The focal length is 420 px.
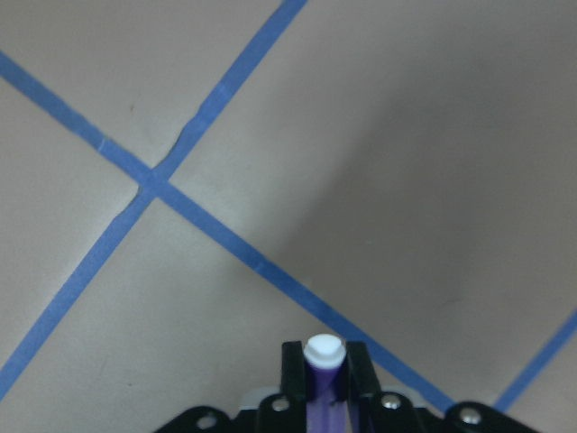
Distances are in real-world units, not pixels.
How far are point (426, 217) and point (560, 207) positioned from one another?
0.078 m

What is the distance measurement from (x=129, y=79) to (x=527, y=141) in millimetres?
221

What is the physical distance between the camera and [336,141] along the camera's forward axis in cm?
22.9

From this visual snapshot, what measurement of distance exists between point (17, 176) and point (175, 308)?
10.9 cm

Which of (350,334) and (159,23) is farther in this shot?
(350,334)

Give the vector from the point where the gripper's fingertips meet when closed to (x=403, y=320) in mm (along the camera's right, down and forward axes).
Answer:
(52, 2, 80)

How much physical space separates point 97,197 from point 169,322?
7.9cm

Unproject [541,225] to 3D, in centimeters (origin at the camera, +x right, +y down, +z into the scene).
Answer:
(14.3, 0.5, 23.8)

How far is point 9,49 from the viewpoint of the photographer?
0.215 meters

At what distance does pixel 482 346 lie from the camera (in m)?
0.244

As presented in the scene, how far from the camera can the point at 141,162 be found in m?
0.224

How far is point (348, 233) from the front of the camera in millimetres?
234

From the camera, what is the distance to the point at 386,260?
0.776 ft

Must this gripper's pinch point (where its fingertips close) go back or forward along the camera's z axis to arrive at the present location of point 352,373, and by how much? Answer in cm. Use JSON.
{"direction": "back", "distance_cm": 2.6}

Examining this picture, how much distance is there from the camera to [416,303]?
0.240 m

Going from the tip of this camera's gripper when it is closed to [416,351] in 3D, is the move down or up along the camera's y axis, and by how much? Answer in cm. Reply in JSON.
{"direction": "down", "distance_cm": 2.0}

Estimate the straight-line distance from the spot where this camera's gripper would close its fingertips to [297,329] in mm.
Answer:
79

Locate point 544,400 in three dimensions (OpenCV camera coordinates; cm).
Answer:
(15.1, 11.1, 24.8)

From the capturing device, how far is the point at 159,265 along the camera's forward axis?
229 millimetres

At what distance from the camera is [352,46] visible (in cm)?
22.5

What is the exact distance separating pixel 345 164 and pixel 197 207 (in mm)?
84

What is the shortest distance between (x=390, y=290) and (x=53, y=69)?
21.8 cm

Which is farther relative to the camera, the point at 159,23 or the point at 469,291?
the point at 469,291

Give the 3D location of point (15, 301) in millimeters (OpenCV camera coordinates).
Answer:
(-151, 47, 226)
